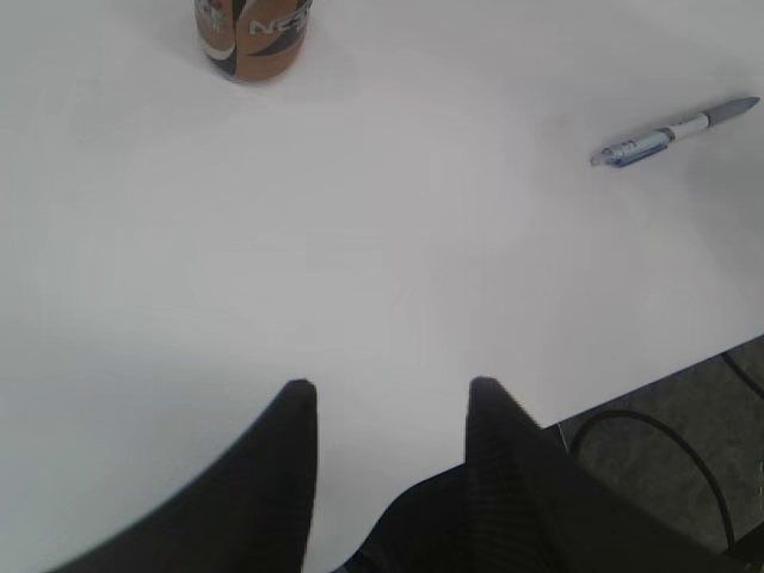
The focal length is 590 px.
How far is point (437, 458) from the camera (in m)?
0.33
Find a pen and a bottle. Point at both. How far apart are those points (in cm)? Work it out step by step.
Pen: pixel (642, 146), depth ~ 38.7 cm
Bottle: pixel (253, 38), depth ~ 28.8 cm
Difference in the image plane ~ 23.5 cm
Depth difference = 38.7 - 28.8 = 9.9 cm
Straight-line distance = sqrt(difference in the image plane**2 + depth difference**2) = sqrt(23.5**2 + 9.9**2) = 25.5 cm
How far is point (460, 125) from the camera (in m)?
0.37
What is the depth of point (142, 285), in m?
0.30
